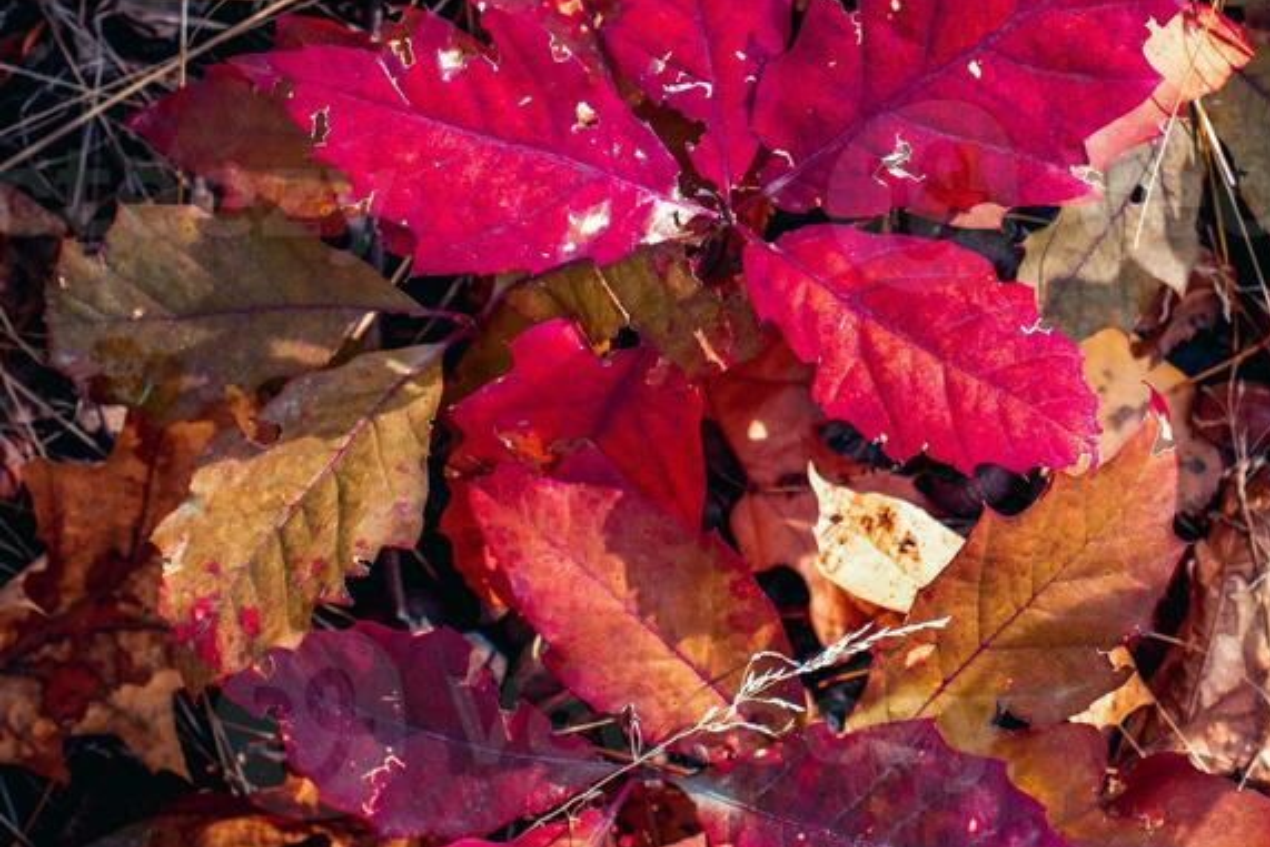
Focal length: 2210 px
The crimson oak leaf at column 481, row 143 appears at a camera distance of 47 centimeters.
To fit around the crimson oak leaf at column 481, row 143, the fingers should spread 6 centimeters.
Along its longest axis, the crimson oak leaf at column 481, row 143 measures 10 centimeters.
